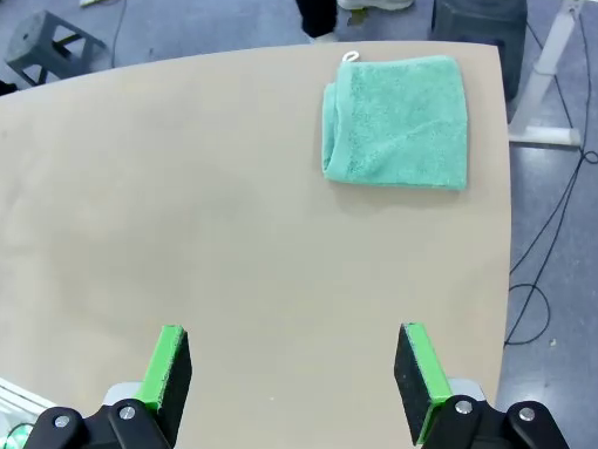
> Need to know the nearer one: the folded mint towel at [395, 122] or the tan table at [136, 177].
The folded mint towel
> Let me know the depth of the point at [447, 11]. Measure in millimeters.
1056 millimeters
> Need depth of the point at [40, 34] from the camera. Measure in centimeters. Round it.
156 centimeters
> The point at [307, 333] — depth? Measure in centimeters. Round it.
51 centimeters
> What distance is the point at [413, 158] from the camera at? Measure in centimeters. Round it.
49 centimeters
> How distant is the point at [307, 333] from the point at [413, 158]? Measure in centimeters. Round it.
25 centimeters
